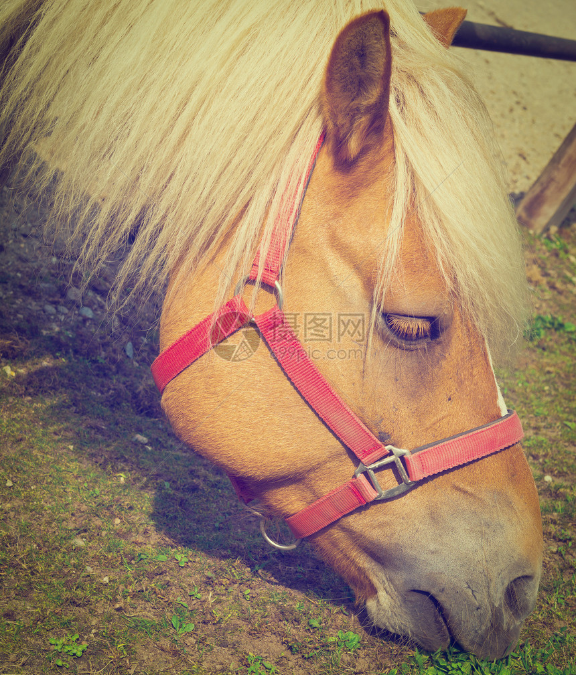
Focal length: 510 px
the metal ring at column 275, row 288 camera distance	47.1 cm
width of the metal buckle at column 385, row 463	5.4 cm
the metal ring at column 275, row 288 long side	4.4 cm
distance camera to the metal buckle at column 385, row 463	46.7 cm
